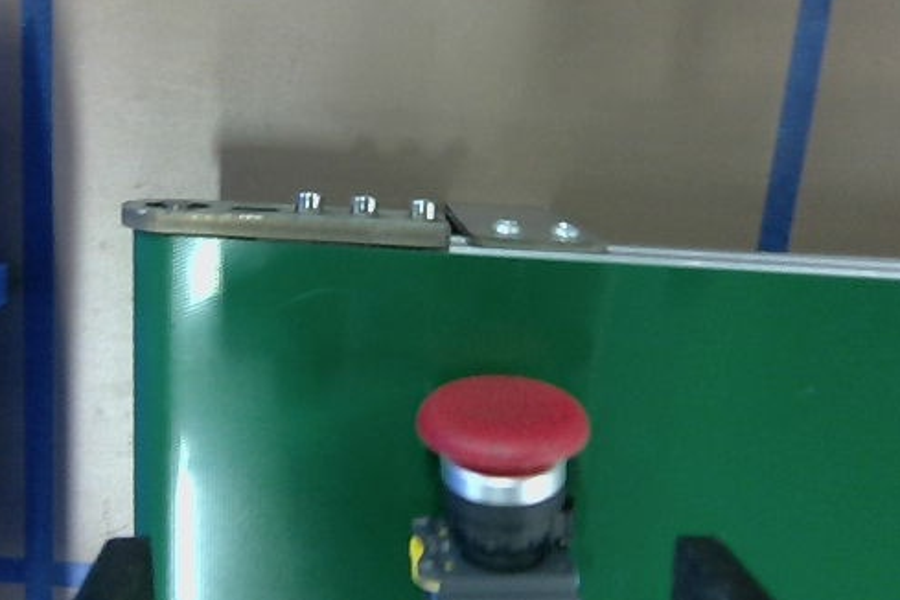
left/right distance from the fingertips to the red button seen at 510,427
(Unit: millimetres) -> About 26 millimetres to the right, I think.
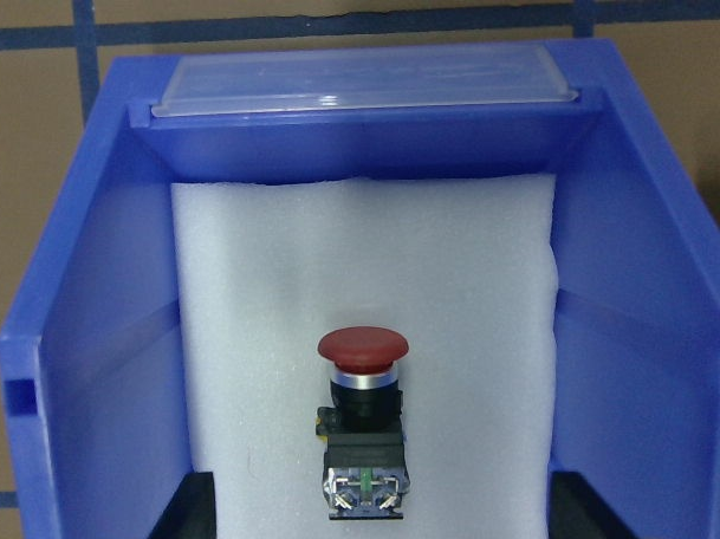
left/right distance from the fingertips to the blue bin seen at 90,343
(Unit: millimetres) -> About 93 millimetres to the left, I think.
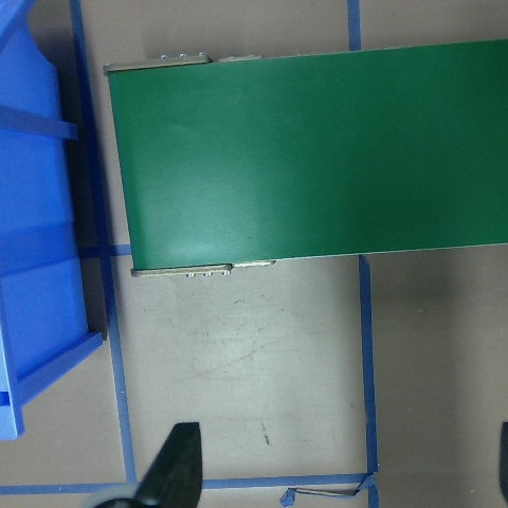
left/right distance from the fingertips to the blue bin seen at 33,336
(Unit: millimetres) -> About 231 millimetres to the left, I think.
